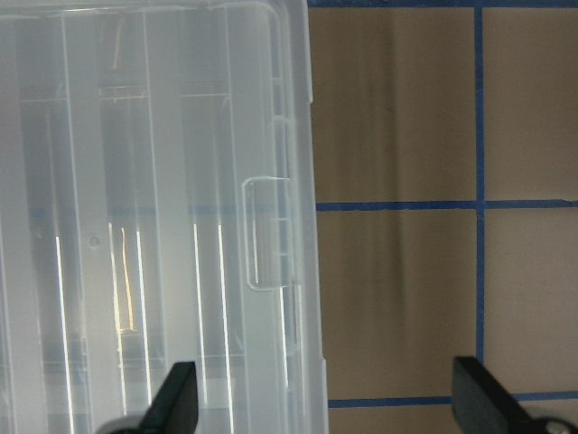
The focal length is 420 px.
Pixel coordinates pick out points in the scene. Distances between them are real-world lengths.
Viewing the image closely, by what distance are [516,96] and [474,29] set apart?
0.09 metres

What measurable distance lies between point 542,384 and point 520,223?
0.664 feet

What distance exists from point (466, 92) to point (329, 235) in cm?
23.5

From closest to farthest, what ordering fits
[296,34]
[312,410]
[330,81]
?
[296,34]
[312,410]
[330,81]

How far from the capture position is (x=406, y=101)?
49.7 centimetres

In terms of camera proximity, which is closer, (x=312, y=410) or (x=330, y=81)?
(x=312, y=410)

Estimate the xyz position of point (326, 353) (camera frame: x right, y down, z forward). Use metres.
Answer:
(0.043, 0.166, 0.509)

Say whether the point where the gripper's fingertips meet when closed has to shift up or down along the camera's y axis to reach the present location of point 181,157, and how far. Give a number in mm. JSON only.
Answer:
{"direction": "up", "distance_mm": 118}

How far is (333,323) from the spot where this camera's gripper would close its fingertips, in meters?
0.36

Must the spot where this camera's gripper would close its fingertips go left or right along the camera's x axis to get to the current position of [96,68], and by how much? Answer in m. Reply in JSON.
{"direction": "left", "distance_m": 0.209}

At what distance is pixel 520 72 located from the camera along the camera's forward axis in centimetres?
49.9

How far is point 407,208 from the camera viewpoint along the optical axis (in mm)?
503

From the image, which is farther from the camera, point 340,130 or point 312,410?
point 340,130

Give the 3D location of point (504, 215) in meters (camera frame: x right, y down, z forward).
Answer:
(0.258, -0.002, 0.507)

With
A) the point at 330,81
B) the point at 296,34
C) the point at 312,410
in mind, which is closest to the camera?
the point at 296,34

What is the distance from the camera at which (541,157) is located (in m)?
0.51

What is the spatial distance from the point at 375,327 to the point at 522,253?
0.20 metres

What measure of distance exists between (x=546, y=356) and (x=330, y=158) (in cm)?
36.2

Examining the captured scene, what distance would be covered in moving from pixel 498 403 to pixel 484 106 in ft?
1.51

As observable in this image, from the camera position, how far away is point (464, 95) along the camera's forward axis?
0.50m

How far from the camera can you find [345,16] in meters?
0.49

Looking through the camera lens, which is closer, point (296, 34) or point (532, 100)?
point (296, 34)

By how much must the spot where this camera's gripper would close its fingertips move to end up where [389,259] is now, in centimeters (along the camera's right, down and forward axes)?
(10.7, -0.7, 34.5)

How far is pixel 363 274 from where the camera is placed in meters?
0.51

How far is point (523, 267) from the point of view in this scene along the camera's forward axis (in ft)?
1.67

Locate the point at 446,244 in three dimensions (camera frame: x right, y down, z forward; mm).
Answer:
(188, 33, 506)

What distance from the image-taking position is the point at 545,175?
506 millimetres
